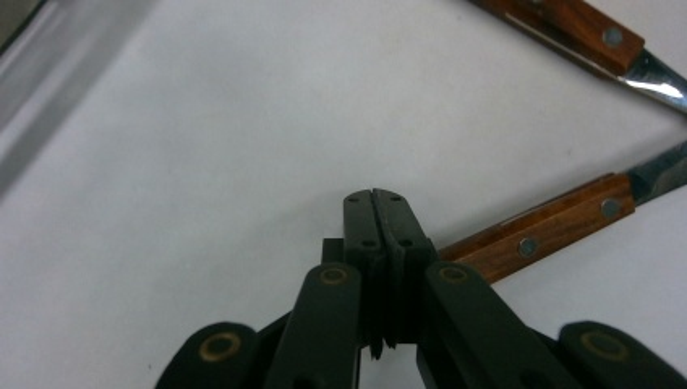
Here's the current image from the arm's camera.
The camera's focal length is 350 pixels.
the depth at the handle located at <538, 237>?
103 mm
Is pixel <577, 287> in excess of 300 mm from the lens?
no
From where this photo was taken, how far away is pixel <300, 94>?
109 mm
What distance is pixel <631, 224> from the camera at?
112 mm
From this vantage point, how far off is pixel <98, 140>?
107 mm
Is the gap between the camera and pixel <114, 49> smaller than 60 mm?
no
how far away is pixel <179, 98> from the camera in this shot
108 mm
